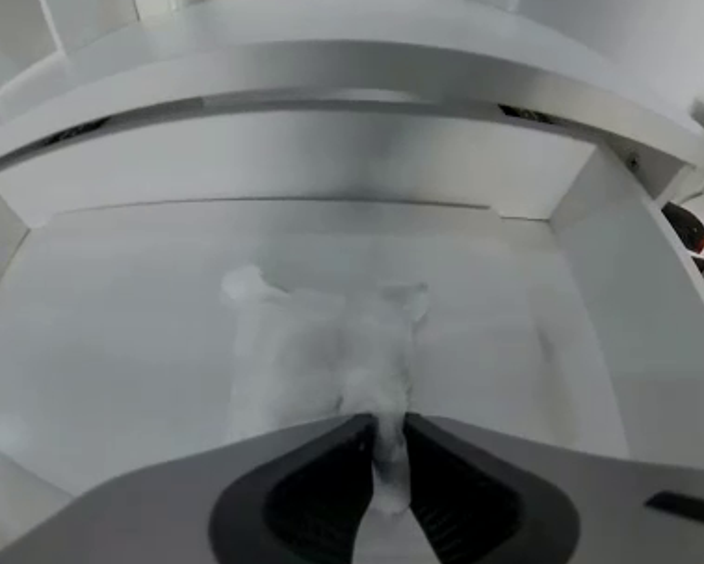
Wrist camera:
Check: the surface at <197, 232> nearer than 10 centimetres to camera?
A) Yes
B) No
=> B
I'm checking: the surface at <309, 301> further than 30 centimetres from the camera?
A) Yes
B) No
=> B
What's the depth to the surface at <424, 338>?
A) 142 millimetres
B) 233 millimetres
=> A
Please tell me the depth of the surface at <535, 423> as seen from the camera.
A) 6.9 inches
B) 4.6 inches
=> B
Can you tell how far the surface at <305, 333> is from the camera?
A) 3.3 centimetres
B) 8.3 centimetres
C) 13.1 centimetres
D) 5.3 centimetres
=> C
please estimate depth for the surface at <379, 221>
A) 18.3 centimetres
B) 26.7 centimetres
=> A
